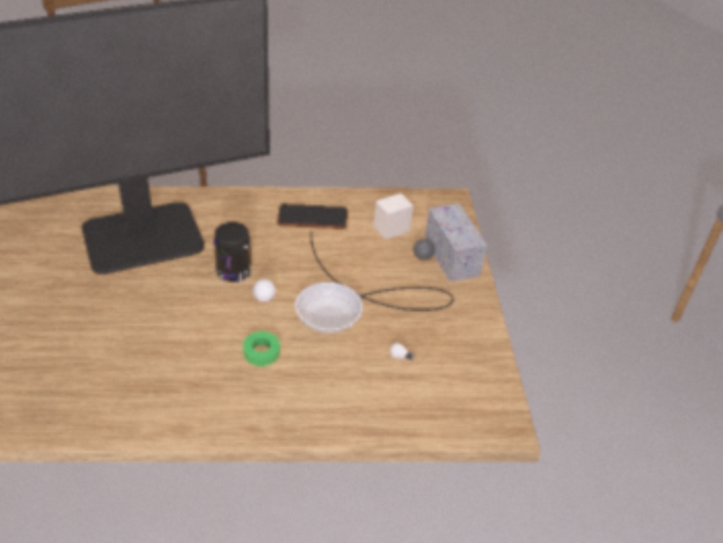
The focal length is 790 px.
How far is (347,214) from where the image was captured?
1618mm

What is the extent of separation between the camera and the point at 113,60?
4.180ft

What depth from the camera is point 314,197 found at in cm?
166.6

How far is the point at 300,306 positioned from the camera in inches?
54.70

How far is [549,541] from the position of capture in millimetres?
2081

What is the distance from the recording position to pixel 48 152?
133.1 centimetres

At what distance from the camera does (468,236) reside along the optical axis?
1.474 metres

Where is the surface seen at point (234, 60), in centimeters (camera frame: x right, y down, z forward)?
(-22.3, -36.9, 136.4)

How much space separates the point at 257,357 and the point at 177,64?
515 mm

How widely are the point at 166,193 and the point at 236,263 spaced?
330 mm

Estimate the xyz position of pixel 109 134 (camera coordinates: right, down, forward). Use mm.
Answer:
(-442, -241, 1356)

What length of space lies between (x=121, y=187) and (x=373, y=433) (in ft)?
2.153

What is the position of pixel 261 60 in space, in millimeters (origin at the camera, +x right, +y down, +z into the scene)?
(-179, -374, 1385)

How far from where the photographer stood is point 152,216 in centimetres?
151.7

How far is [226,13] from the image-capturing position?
130.2cm
